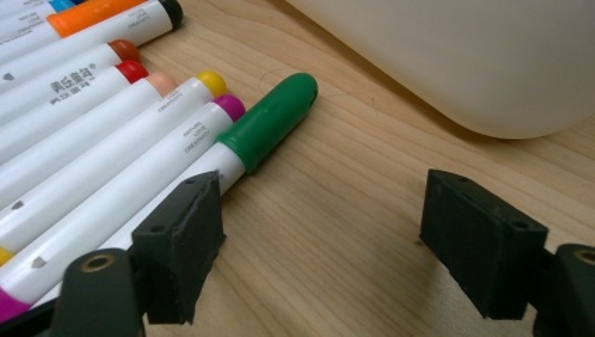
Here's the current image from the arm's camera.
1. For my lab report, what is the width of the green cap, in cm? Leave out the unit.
1.6
